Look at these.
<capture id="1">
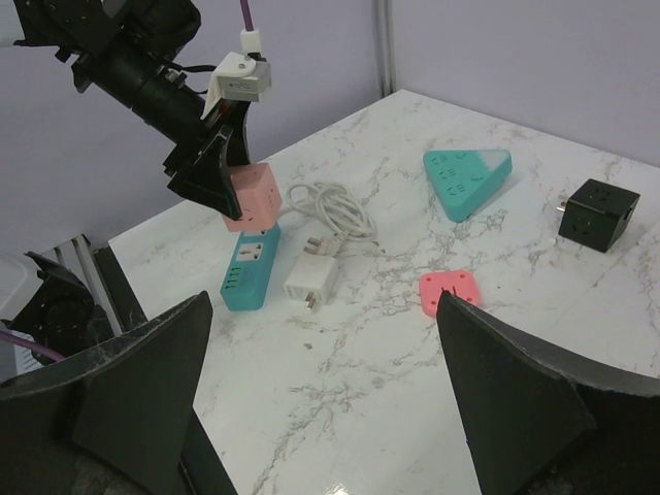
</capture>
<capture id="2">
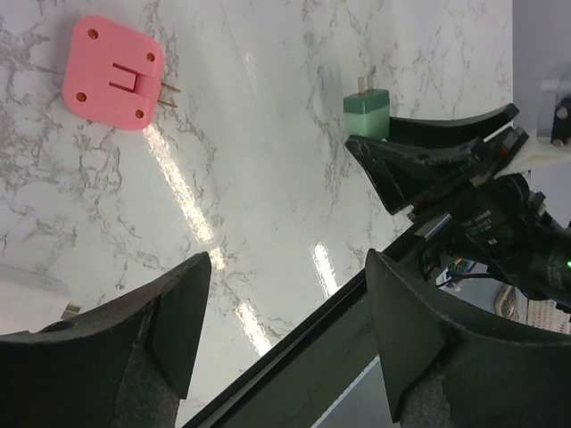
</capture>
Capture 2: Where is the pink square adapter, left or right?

left

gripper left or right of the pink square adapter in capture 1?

left

